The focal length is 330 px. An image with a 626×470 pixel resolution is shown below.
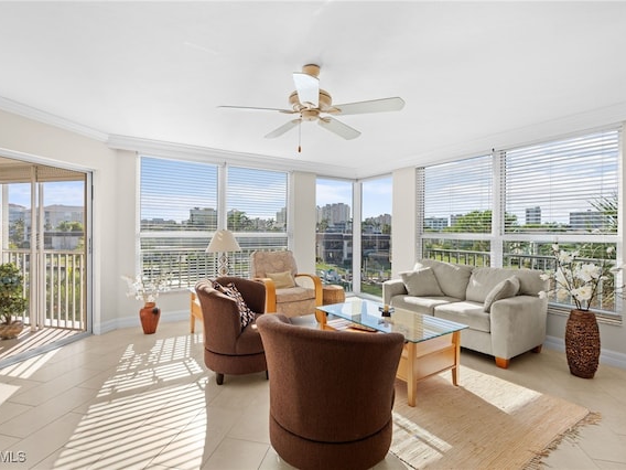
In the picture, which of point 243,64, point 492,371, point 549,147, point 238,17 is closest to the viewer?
point 238,17

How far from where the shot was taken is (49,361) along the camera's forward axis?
10.5 feet

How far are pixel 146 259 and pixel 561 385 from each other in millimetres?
4877

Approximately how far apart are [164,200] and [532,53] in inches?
173

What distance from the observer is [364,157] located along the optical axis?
5.36 m

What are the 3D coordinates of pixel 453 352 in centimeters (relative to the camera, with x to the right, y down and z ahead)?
(121, 102, 290)

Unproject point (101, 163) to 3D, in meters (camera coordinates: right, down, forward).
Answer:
(-2.65, -0.89, 4.05)

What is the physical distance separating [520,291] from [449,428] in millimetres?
2142

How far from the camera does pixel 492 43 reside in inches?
83.7

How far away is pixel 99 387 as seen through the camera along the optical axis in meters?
2.68

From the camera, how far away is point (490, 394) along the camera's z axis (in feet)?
8.98

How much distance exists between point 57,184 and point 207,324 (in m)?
2.60

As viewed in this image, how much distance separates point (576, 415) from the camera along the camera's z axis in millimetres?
2441

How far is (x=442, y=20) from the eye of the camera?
6.16 ft

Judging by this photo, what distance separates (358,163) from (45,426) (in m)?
5.20

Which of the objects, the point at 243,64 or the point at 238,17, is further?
the point at 243,64

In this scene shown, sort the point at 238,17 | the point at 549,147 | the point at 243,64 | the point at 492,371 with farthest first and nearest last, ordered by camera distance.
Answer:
the point at 549,147
the point at 492,371
the point at 243,64
the point at 238,17

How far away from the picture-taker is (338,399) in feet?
5.33

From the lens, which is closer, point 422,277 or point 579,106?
point 579,106

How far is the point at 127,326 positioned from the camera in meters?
4.34

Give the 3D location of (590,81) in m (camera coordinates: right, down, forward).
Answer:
(2.21, -1.23, 2.72)

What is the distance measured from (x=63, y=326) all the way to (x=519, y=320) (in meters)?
4.99

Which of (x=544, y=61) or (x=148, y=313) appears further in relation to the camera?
(x=148, y=313)
